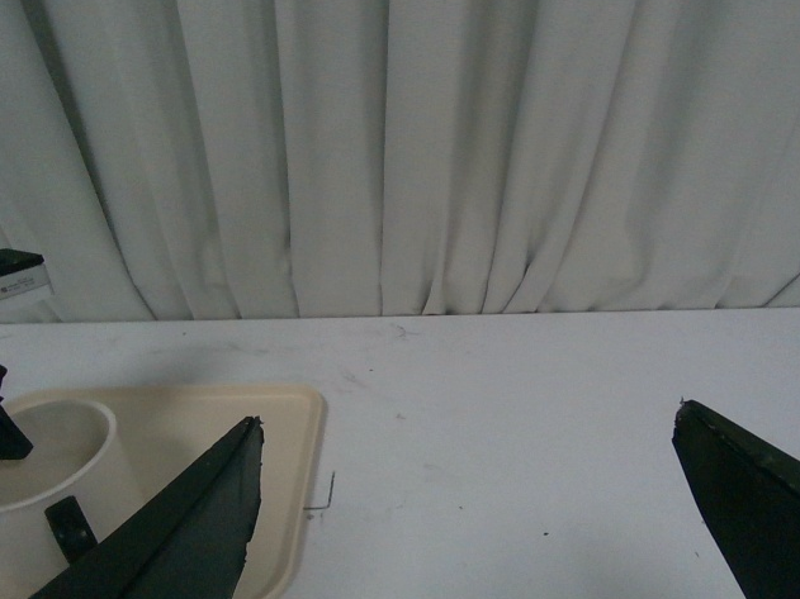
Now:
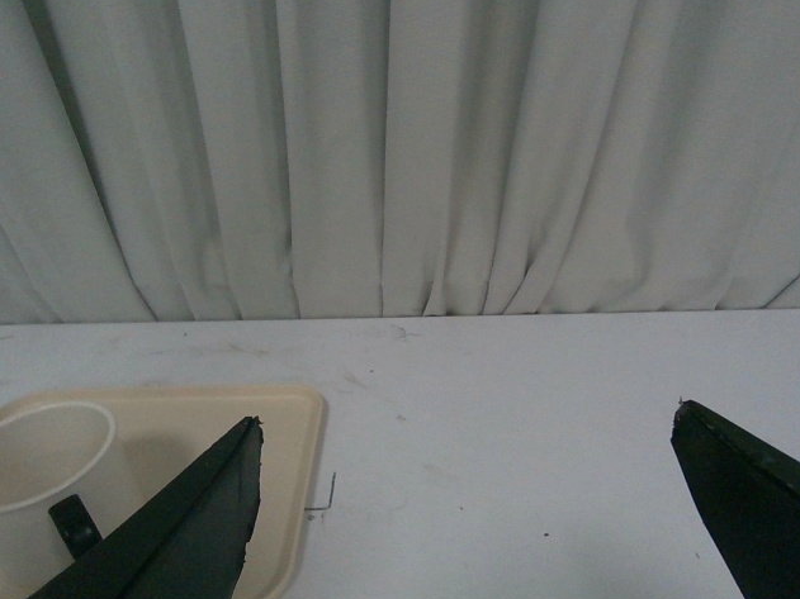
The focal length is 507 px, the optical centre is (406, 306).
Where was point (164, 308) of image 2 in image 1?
[162, 307]
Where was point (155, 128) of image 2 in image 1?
[153, 127]
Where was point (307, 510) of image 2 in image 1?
[306, 510]
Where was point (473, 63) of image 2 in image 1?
[472, 62]
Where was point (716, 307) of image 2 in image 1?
[716, 305]
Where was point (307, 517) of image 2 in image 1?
[306, 516]
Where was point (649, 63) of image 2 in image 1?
[649, 61]
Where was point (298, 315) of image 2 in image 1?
[297, 315]
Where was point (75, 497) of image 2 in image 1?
[71, 498]
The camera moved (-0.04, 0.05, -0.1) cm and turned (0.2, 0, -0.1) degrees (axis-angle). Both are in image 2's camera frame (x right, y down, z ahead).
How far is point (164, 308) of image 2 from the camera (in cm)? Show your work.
Match in image 1: (162, 307)
Lens distortion: small
Without the rotation = (162, 307) rotated by (-0.2, 0, 0.1) degrees = (162, 308)
Shift in x = 162 - 164 = -2 px, too small to triangulate
Estimated depth: about 61.1 cm
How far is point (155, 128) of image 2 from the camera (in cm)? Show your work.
Match in image 1: (153, 127)
Lens distortion: small
Without the rotation = (153, 127) rotated by (-0.2, 0, 0.1) degrees = (154, 129)
Shift in x = 154 - 155 = -1 px, too small to triangulate
Estimated depth: about 46.4 cm
